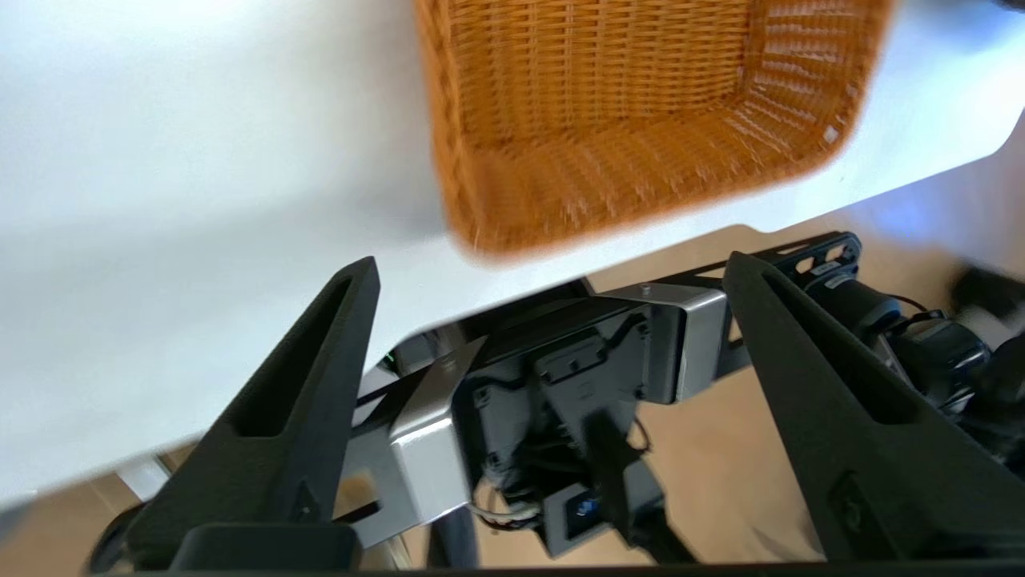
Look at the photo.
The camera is 309 mm above the table.
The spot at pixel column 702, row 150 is 58 mm above the table.
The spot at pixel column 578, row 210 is 81 mm above the table.
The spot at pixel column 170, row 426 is 0 mm above the table.
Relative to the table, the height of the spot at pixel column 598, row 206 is 82 mm.
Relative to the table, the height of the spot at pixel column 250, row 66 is 0 mm.
